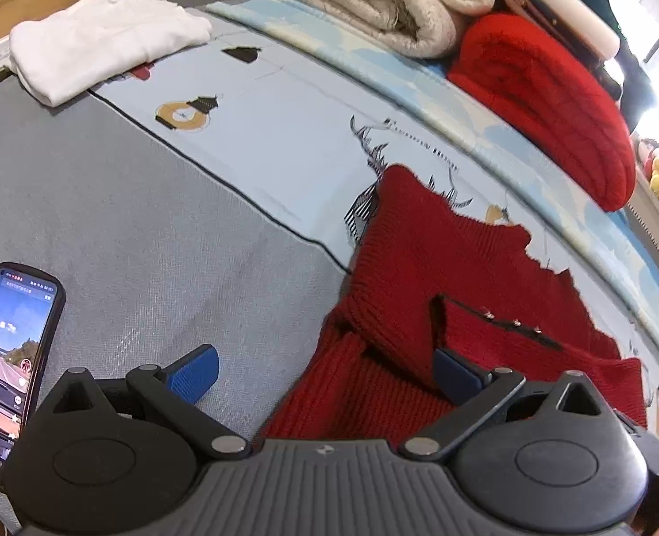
- What is the distance between the camera and the red blanket at pixel [553, 88]?
1) 25.7 cm
2) 50.0 cm
- 2) 50.0 cm
- Who is nearer to the camera, the beige blanket at pixel [381, 4] or the small red knit sweater at pixel [429, 273]?
1) the beige blanket
2) the small red knit sweater
- 2) the small red knit sweater
- At what distance from the camera does the folded white garment at pixel [102, 39] appear?
1) 8.6 cm
2) 15.3 cm
3) 27.3 cm
- 3) 27.3 cm
- What's the depth to the grey sheet at pixel [115, 221]?
1) 14.4 cm
2) 51.0 cm
3) 22.0 cm
4) 33.5 cm
- 3) 22.0 cm
